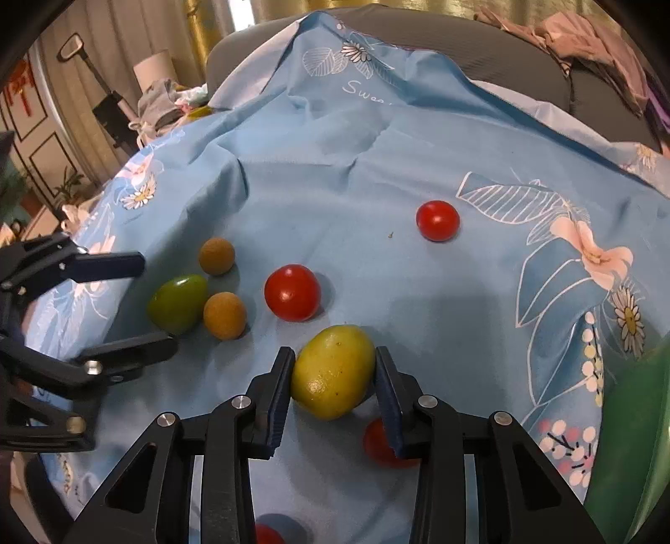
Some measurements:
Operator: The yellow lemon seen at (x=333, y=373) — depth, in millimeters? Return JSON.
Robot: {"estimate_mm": 98}
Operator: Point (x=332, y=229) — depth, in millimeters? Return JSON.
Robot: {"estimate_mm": 183}
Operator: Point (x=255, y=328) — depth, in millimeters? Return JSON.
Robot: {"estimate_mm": 147}
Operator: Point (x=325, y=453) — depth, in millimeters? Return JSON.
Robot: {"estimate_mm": 105}
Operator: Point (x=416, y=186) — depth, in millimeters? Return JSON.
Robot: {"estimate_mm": 172}
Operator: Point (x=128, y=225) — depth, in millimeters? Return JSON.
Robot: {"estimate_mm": 214}
